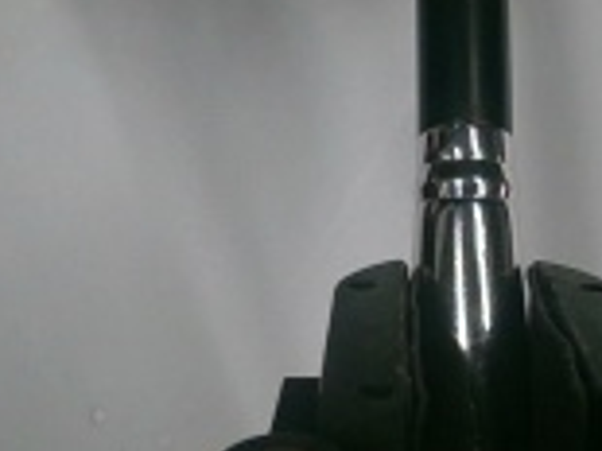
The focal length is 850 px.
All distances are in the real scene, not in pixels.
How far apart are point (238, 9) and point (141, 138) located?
0.034 m

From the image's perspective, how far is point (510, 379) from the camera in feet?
0.302

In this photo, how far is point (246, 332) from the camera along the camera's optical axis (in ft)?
0.613

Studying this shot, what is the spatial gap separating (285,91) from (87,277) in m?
0.058

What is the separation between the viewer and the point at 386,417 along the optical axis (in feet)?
0.243

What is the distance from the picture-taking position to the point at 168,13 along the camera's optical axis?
185 mm

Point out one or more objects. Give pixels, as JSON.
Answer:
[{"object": "brush", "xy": [464, 83]}]

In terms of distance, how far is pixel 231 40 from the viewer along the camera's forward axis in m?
0.184

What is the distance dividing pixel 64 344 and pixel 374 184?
0.076 m

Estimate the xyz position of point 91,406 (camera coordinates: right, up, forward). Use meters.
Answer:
(-0.046, -0.040, 0.190)

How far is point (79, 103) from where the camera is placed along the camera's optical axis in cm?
18.7

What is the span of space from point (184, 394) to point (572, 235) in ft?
0.304

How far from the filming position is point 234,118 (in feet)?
0.606

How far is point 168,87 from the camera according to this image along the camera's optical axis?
185 millimetres

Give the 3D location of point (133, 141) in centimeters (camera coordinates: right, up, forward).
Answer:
(-3.4, 1.7, 18.6)

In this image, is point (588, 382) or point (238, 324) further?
point (238, 324)

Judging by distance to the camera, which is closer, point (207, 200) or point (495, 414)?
point (495, 414)

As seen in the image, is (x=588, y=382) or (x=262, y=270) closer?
(x=588, y=382)
